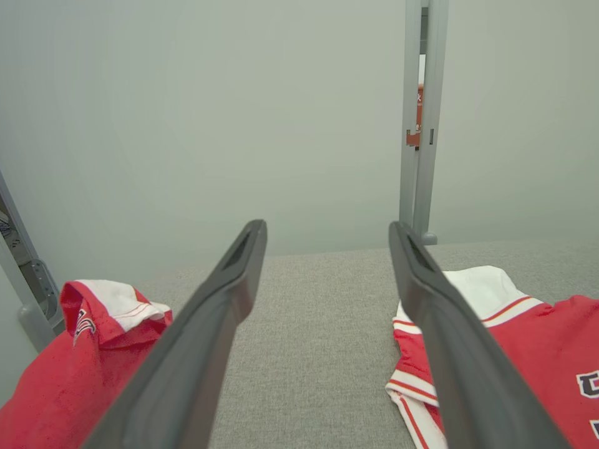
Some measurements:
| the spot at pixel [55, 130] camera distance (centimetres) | 69.4 |
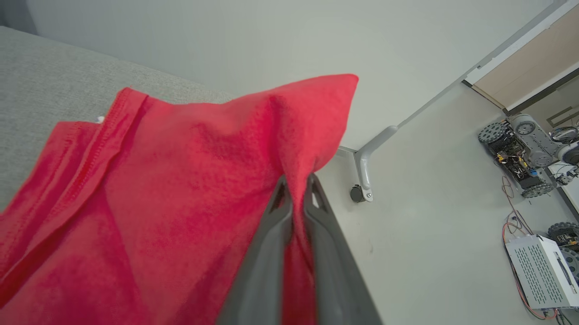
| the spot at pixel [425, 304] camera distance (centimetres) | 75.7 |
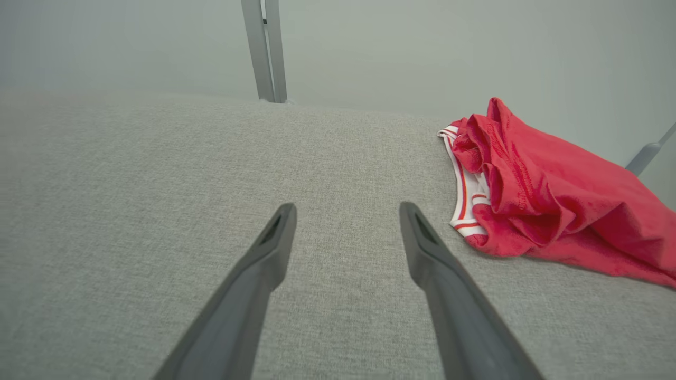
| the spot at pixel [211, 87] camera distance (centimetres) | 68.0 |
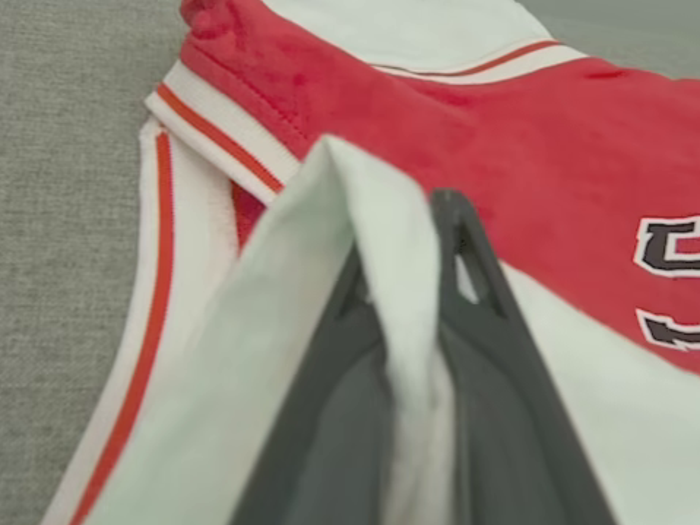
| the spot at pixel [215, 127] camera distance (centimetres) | 18.2 |
